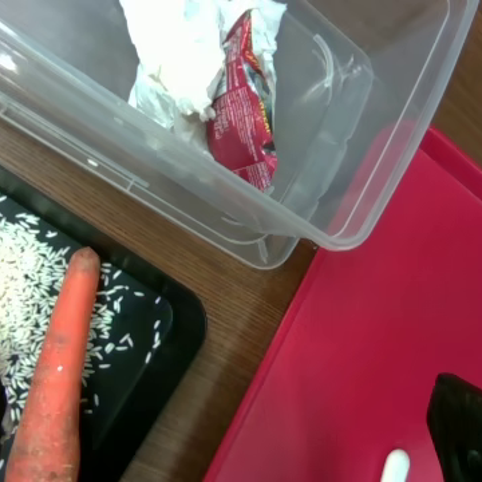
1. Determine whether the red serving tray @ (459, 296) is positioned to the right of the gripper in the frame. True or false?
true
2. Where does the red wrapper sit laterally compared with the fingertips?
0.011 m right
3. Up or down relative to the camera picture to get the arm pointing at the red wrapper?
up
